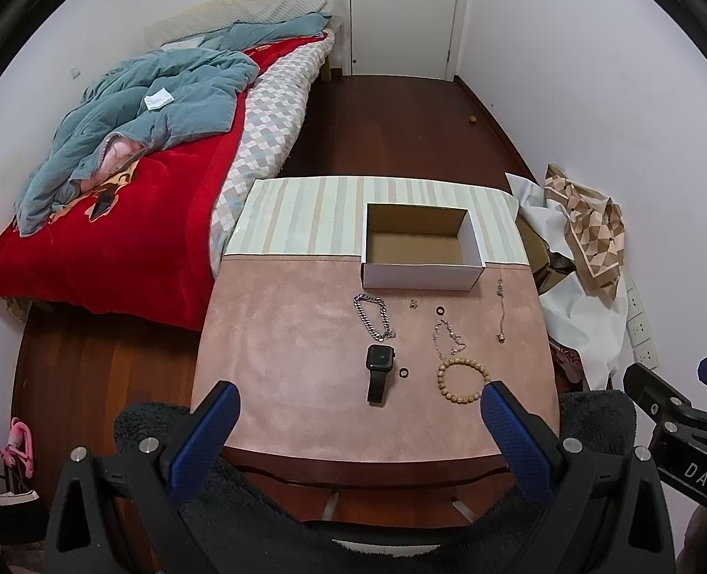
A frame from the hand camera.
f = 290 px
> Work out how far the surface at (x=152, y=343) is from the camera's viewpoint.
87.9 centimeters.
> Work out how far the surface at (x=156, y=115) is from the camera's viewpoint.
61.3 centimeters.
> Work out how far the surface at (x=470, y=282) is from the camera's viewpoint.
43.5 centimeters.
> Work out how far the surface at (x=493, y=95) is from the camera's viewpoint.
143.4 centimeters.
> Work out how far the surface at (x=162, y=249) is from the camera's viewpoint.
49.8 centimeters.
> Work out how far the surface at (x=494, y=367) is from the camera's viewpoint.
39.6 centimeters.
